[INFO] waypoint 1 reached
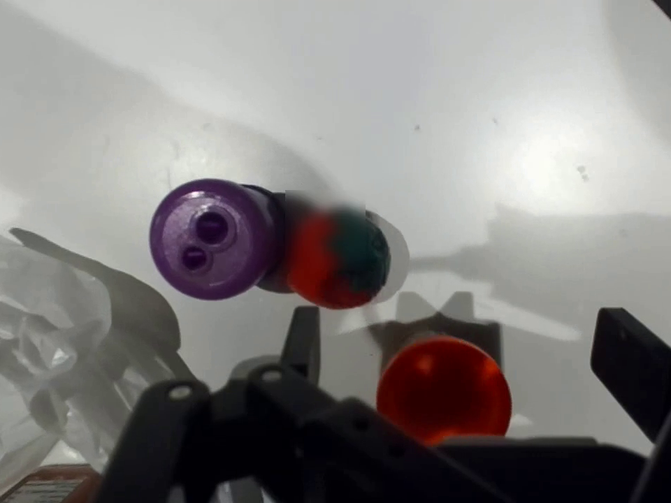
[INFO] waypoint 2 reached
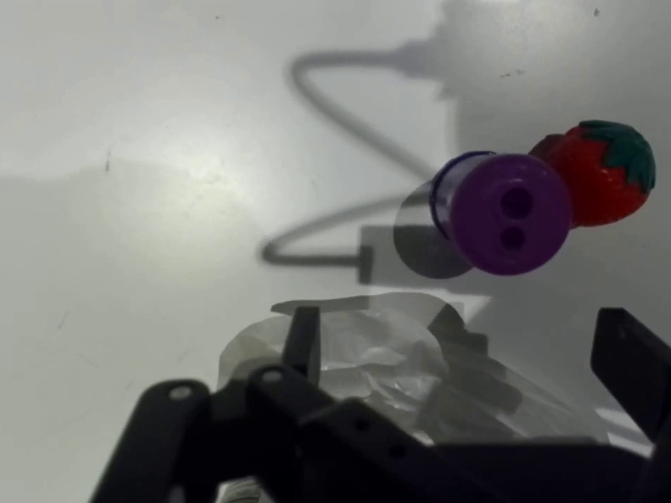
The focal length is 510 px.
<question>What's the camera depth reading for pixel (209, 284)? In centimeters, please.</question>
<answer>25.4 centimetres</answer>
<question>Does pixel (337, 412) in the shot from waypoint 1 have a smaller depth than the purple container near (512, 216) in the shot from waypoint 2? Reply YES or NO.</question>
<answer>YES</answer>
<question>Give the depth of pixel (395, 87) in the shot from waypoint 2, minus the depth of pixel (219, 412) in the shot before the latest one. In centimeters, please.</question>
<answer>11.9 centimetres</answer>
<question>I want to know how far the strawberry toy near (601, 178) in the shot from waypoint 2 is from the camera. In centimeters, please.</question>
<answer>19.1 centimetres</answer>
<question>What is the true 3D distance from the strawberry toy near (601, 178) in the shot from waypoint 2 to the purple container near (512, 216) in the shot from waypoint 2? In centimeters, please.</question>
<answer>4.1 centimetres</answer>
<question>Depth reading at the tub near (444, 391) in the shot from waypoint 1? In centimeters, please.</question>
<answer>18.7 centimetres</answer>
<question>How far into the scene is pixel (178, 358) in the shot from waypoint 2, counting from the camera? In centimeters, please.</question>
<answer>26.3 centimetres</answer>
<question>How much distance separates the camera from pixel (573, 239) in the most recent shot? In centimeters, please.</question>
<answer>24.2 centimetres</answer>
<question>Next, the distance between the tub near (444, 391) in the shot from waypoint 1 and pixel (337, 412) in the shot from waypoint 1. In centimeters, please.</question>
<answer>10.4 centimetres</answer>
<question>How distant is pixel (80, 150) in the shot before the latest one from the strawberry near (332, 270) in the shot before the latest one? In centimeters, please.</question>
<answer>14.1 centimetres</answer>
